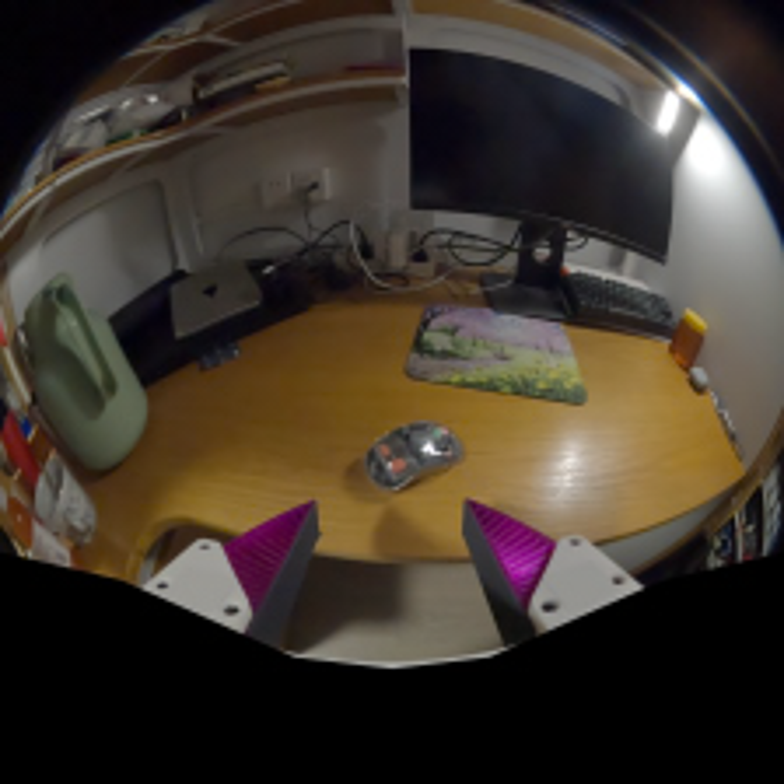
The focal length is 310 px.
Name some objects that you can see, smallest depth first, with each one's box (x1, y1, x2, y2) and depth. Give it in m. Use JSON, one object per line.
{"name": "small white object", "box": [528, 536, 640, 634], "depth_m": 0.070}
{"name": "small white object", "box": [144, 539, 252, 634], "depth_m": 0.071}
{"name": "transparent computer mouse", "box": [364, 420, 466, 490], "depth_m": 0.290}
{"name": "floral mouse pad", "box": [406, 304, 588, 406], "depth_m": 0.451}
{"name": "black keyboard", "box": [560, 273, 676, 340], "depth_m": 0.491}
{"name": "white power outlet", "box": [290, 168, 332, 203], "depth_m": 0.575}
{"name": "small white object", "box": [385, 231, 410, 273], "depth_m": 0.581}
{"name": "white power outlet", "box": [262, 175, 290, 206], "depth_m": 0.594}
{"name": "small white object", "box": [406, 248, 438, 280], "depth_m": 0.639}

